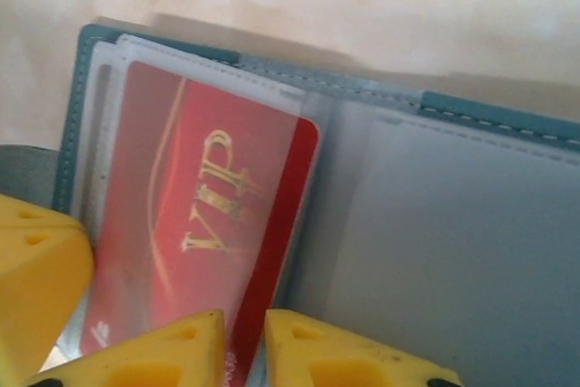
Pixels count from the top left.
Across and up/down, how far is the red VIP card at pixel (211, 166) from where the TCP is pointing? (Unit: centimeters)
Left 0.7 centimeters, up 3.0 centimeters.

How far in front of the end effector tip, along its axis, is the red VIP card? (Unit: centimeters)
Approx. 1.7 centimeters.

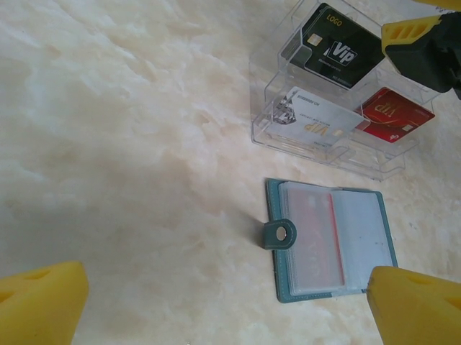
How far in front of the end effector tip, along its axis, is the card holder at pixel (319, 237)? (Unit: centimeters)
Approx. 13.5 centimeters.

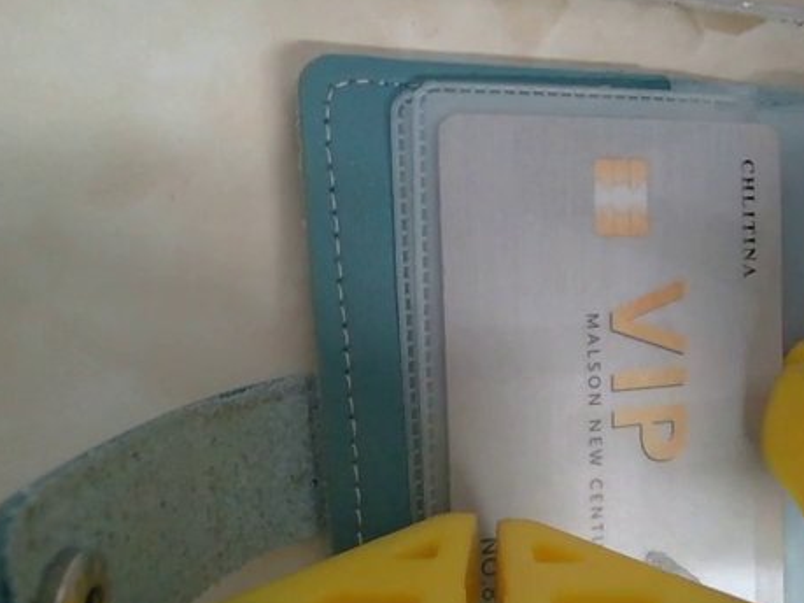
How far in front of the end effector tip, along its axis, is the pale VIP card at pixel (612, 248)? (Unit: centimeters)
Approx. 2.4 centimeters.

